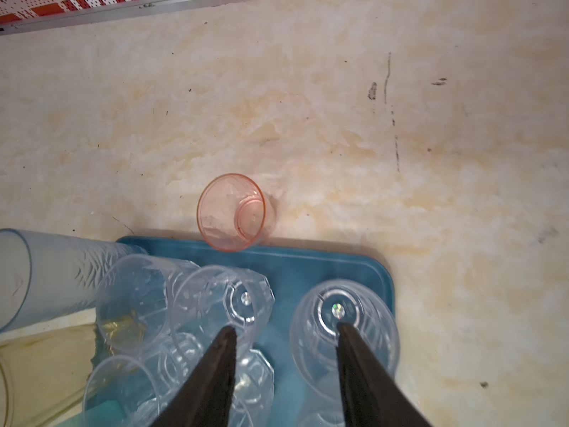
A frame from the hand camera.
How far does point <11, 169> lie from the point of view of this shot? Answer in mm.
Its depth is about 417 mm.
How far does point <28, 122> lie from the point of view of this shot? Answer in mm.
Its depth is about 424 mm.
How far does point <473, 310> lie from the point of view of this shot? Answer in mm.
Its depth is about 256 mm.
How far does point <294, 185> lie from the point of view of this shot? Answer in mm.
Its depth is about 312 mm.
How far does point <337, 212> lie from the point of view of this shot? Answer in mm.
Its depth is about 297 mm.
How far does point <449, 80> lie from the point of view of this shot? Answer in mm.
Its depth is about 291 mm.
